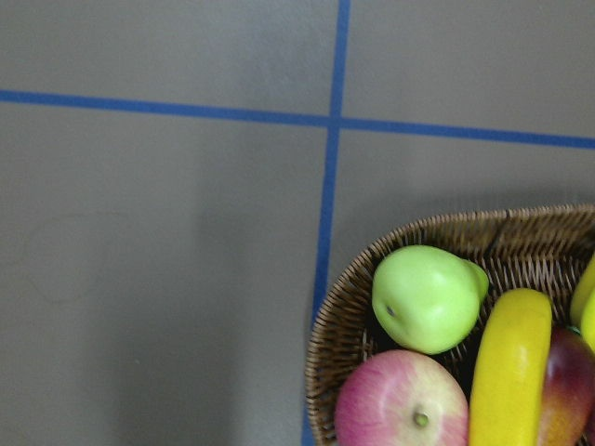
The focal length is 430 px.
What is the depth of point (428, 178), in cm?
35.5
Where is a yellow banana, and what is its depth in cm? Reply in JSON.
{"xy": [507, 372], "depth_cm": 25.9}
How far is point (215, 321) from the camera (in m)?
0.334
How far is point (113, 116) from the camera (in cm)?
34.6
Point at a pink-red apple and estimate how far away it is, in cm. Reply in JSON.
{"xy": [401, 404], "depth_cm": 25.5}
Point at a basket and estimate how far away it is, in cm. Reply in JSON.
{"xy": [438, 227], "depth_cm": 30.7}
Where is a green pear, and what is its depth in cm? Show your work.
Pixel: (424, 297)
Edge pixels: (372, 279), (477, 318)
Span in pixels = sqrt((477 - 372)^2 + (318 - 279)^2) = 112 px
Physical span ≈ 7.0 cm
Depth = focal length * physical span / span in pixels = 430 * 7.0 / 112 = 26.9 cm
